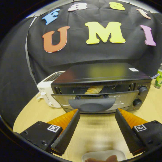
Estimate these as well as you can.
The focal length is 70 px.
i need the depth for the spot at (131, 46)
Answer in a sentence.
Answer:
In camera coordinates, the spot at (131, 46) has a depth of 450 millimetres.
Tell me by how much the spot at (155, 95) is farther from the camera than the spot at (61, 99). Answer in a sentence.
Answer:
Along the optical axis, the spot at (155, 95) is offset behind the spot at (61, 99) by 61 millimetres.
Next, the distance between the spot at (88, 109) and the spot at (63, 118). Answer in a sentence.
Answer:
The segment joining the spot at (88, 109) and the spot at (63, 118) has a length of 62 millimetres.
